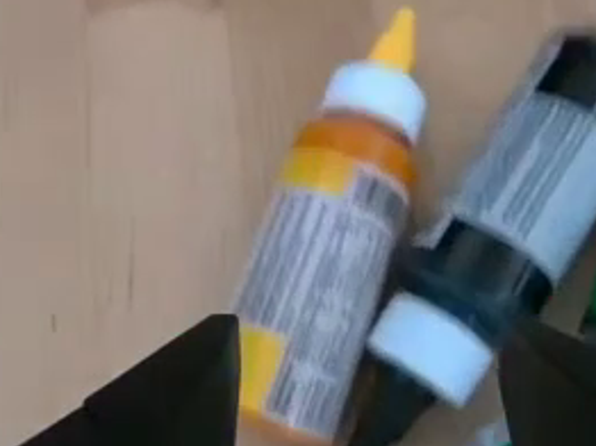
**Teleop here, how wide is the bottle at (305,301) so I can set the jaws?**
31 mm.

**Tell me how far into the scene the bottle at (305,301) sits, measured from the camera.**
171 mm.

